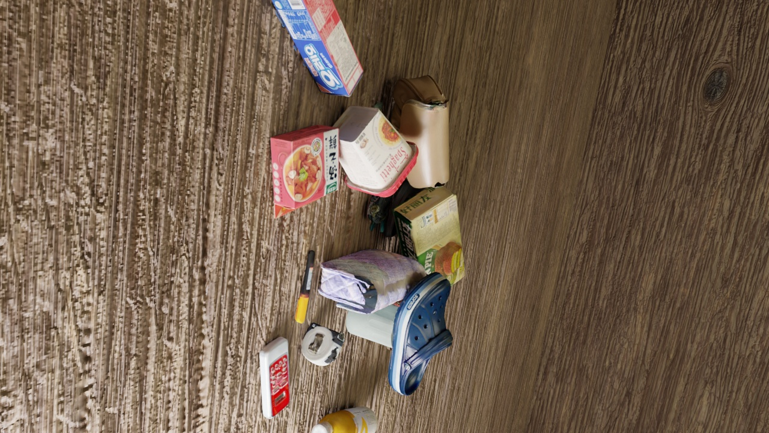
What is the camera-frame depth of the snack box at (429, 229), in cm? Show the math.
Opposite edges: (441, 186), (452, 284)
Real size across the line of sight ≈ 20.0 cm
Size in pixels = sqrt((452 - 441)^2 + (284 - 186)^2) = 99 px
Focal length ≈ 550 px
Distance from the camera = focal length * real size / size in pixels = 550 * 20.0 / 99 = 111.1 cm
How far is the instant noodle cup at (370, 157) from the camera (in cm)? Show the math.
Opposite edges: (375, 107), (375, 195)
Real size across the line of sight ≈ 14.5 cm
Size in pixels = 195 - 107 = 88 px
Distance from the camera = focal length * real size / size in pixels = 550 * 14.5 / 88 = 90.6 cm
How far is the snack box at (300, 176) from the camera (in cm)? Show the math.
Opposite edges: (337, 129), (274, 217)
Real size across the line of sight ≈ 16.5 cm
Size in pixels = sqrt((337 - 274)^2 + (217 - 129)^2) = 108 px
Distance from the camera = focal length * real size / size in pixels = 550 * 16.5 / 108 = 84.0 cm
